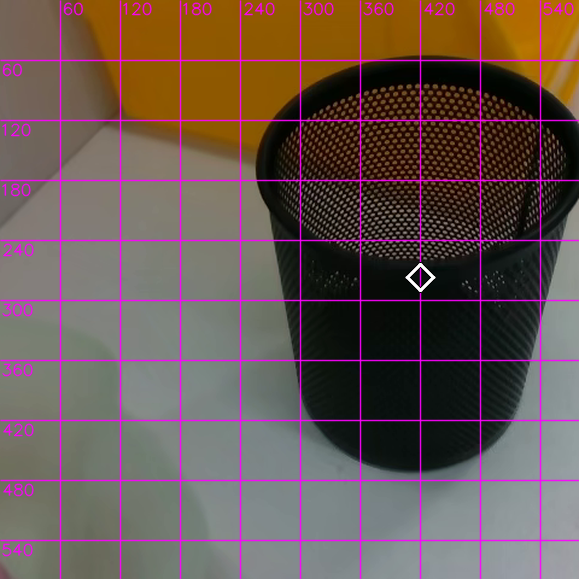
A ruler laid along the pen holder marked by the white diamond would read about 12.7 cm.
